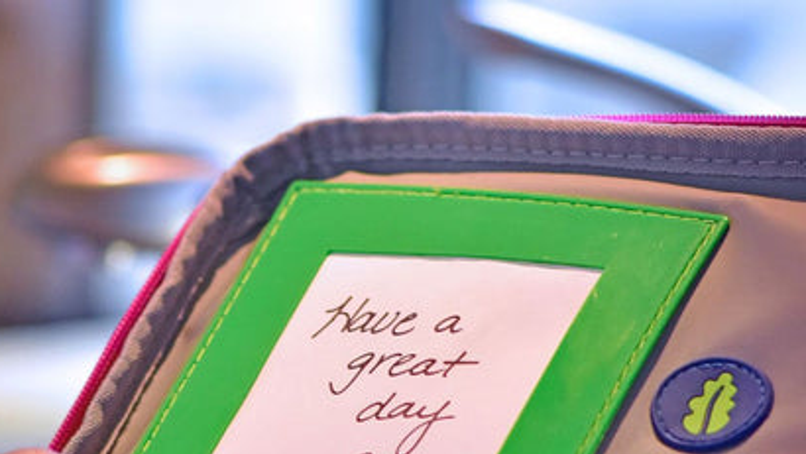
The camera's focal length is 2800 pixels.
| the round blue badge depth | 82 centimetres |
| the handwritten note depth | 86 centimetres |
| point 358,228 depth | 93 centimetres |
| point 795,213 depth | 86 centimetres |
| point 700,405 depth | 83 centimetres |
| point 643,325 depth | 85 centimetres |
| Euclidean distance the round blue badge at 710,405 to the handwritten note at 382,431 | 10 centimetres |
